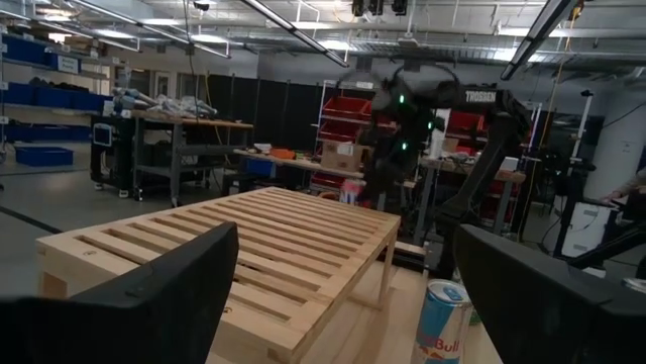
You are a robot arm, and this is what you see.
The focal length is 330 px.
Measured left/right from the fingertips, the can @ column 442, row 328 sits 120mm right.
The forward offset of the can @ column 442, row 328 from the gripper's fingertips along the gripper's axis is 190mm.
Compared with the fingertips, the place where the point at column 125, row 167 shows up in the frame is higher.
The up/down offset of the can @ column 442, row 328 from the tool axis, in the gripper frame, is 218mm down.
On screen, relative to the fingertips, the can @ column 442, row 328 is lower.
